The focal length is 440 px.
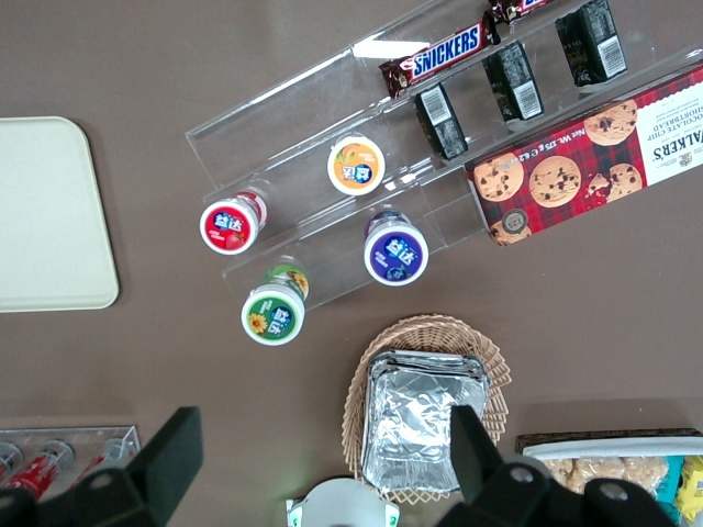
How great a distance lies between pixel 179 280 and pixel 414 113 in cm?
38.9

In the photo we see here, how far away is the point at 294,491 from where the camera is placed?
70.0cm

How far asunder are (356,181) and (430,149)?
0.200m

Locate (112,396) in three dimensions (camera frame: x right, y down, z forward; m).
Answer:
(-0.371, 0.207, 0.663)

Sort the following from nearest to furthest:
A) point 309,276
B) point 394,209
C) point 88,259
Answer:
point 394,209, point 309,276, point 88,259

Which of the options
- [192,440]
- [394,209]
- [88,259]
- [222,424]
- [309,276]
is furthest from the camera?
[222,424]

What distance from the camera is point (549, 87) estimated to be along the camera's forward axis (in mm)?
498

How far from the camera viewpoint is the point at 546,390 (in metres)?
0.658

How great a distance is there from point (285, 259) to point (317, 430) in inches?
12.63

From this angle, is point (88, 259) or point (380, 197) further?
point (88, 259)

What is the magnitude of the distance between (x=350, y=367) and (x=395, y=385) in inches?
3.62

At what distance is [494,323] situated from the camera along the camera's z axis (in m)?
0.630

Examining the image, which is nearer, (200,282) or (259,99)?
(259,99)

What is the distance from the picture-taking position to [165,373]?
0.650 metres

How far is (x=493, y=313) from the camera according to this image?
625mm

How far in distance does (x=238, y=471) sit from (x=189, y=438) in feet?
2.107

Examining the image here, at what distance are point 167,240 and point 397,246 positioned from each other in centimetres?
36.1

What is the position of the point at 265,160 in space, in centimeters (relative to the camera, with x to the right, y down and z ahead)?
(-11.9, -12.7, 55.7)

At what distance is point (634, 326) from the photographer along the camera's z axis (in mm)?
632

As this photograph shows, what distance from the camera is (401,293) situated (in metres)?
0.614

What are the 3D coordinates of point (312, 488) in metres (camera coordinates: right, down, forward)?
(-0.073, 0.363, 0.697)

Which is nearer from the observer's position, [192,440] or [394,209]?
[192,440]

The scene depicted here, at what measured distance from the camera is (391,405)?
0.578 meters
